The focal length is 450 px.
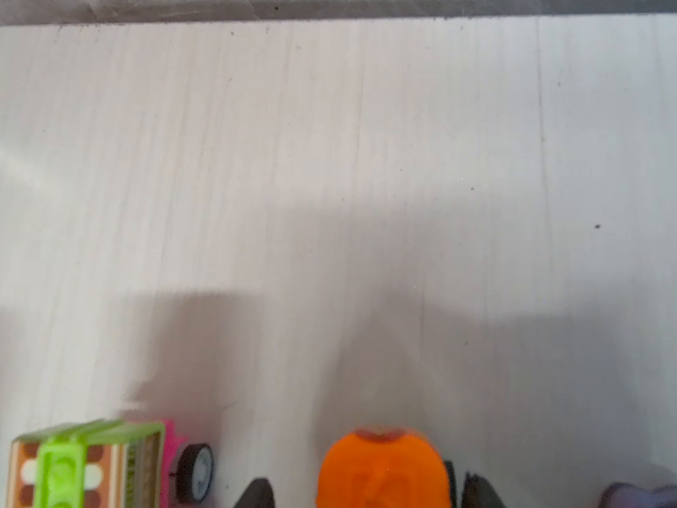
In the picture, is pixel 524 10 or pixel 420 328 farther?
pixel 524 10

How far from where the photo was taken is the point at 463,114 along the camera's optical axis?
133mm

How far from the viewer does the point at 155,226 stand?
139 mm

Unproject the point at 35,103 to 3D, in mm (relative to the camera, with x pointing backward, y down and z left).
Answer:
(-157, -47, 101)

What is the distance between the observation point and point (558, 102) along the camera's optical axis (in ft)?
0.425

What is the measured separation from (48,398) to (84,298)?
2.7 centimetres

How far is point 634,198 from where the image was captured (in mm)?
120

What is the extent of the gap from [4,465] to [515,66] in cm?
18.0

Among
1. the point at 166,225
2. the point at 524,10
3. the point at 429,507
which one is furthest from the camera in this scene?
the point at 524,10

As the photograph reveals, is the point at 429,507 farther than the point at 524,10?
No

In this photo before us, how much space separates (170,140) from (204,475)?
93mm

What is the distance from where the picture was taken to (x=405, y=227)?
0.419 ft

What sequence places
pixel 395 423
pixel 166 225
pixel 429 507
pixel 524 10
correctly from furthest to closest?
pixel 524 10
pixel 166 225
pixel 395 423
pixel 429 507

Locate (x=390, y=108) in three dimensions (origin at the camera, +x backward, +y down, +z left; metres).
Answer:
(-0.137, -0.042, -0.016)

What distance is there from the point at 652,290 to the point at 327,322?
8.8cm

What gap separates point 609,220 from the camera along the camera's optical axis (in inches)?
4.71

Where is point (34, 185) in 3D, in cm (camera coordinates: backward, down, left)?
(-14.9, -2.0, 9.6)

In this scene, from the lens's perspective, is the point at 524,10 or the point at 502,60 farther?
the point at 524,10

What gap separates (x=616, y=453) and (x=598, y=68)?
0.102 metres

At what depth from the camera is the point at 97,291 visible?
0.137 m

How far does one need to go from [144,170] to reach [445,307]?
0.330 ft

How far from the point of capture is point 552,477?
10.7 centimetres

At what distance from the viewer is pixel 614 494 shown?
0.101 meters
